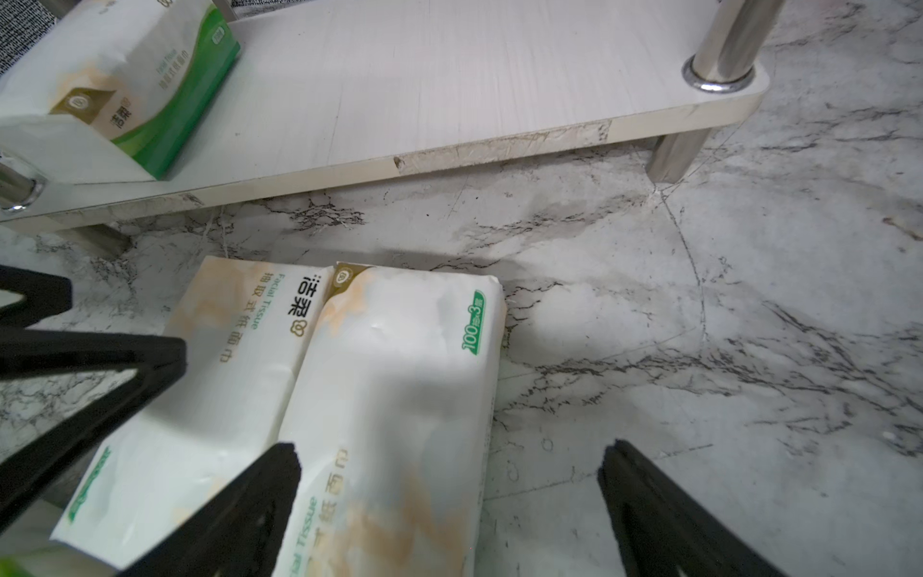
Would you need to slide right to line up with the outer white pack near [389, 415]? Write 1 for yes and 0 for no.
0

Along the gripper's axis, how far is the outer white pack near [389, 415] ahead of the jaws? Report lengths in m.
0.031 m

